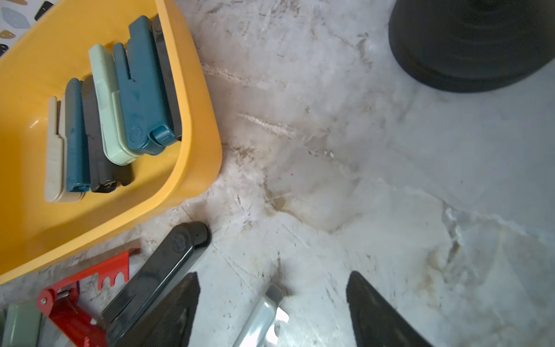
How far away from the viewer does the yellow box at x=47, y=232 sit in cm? approximately 27.6 cm
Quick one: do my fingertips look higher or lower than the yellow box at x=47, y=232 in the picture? lower
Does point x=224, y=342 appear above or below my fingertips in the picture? below
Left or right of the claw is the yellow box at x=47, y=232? left
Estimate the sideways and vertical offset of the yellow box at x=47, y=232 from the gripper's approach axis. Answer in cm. left 32.4 cm and down 10.6 cm
